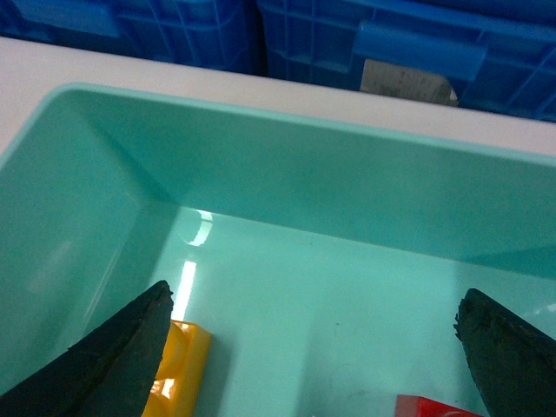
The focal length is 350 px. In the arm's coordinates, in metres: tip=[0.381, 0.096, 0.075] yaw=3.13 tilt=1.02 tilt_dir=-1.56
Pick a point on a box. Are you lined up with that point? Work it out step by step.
Box: pixel (261, 166)
Where the gripper would land if lowered straight down: (304, 350)
Gap right in the picture ≈ -0.023 m
Gap up in the picture ≈ 0.082 m
Picture right, in the arm's axes = (cos(yaw), sin(yaw)) = (cos(3.13), sin(3.13)) = (-1.000, 0.012)
Picture up, in the arm's axes = (-sin(yaw), cos(yaw)) = (-0.012, -1.000)
Move = gap right × picture right + gap up × picture up = -0.023 × (-1.000, 0.012) + 0.082 × (-0.012, -1.000) = (0.022, -0.082) m
Target = tip + move = (0.381, 0.096) + (0.022, -0.082) = (0.403, 0.014) m
Length of the move = √(0.022² + (-0.082)²) = 0.085 m
Lined up (within 0.02 m)? 0.085 ≥ 0.02, so no
